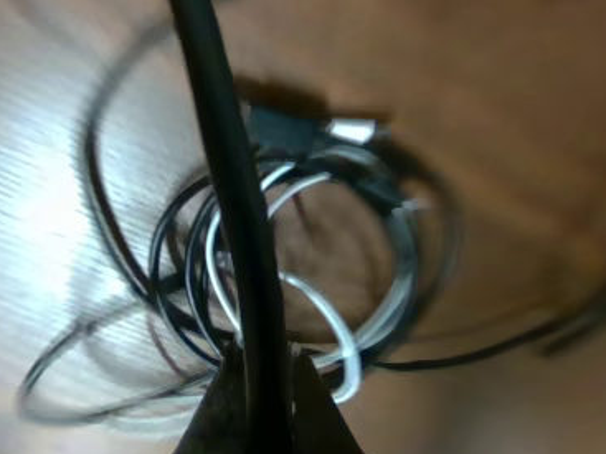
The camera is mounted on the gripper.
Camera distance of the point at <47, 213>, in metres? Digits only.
0.240
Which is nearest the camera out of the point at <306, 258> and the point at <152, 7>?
point at <152, 7>
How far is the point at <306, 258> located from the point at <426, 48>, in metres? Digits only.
0.110
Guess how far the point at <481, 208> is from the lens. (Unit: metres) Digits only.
0.262
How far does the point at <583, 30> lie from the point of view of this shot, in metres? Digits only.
0.231
